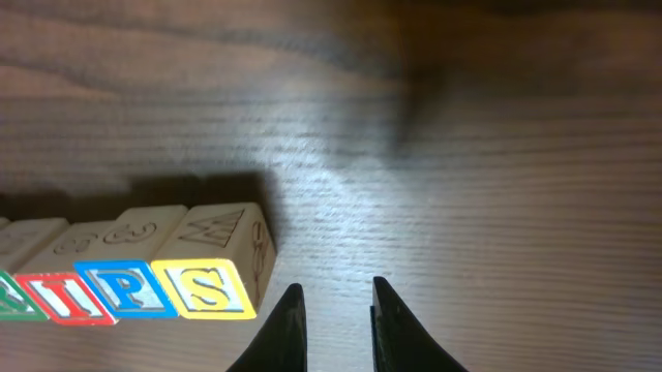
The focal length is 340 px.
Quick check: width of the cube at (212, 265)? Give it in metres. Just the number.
0.044

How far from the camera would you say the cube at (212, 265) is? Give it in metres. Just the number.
0.107

